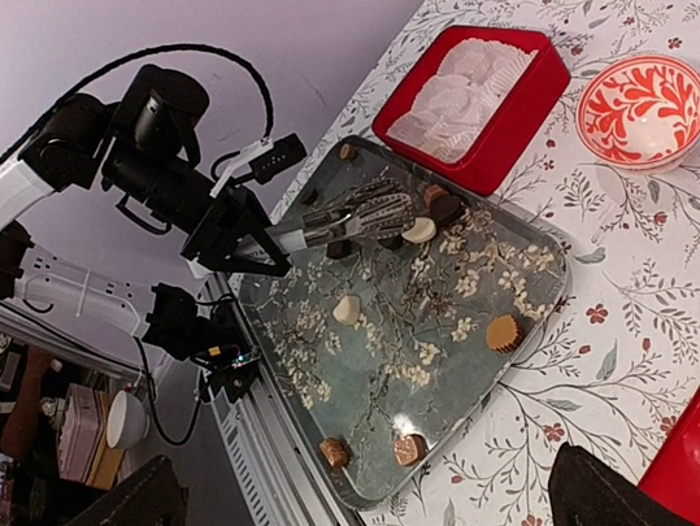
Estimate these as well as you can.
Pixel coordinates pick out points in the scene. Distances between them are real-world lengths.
| direct distance point (348,305)–point (546,500) | 28.6 centimeters |
| measured depth of point (348,305) | 48.1 centimeters |
| point (291,501) depth (from camera) | 44.4 centimeters |
